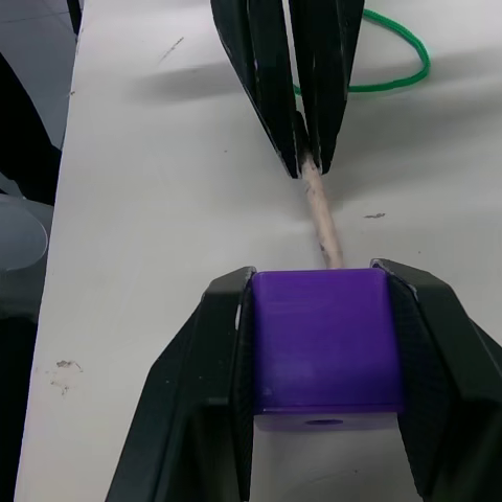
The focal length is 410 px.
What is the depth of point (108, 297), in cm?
11.6
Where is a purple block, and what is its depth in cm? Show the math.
Location: (325, 342)
Edge pixels: (256, 349), (396, 345)
Size in the image = √((396 - 256)² + (349 - 345)²) = 140 px
True size ≈ 2.6 cm
Distance from the camera = focal length · true size / size in the image = 410 · 2.6 / 140 = 7.6 cm
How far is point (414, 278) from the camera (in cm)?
8.1
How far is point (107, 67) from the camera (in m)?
0.167
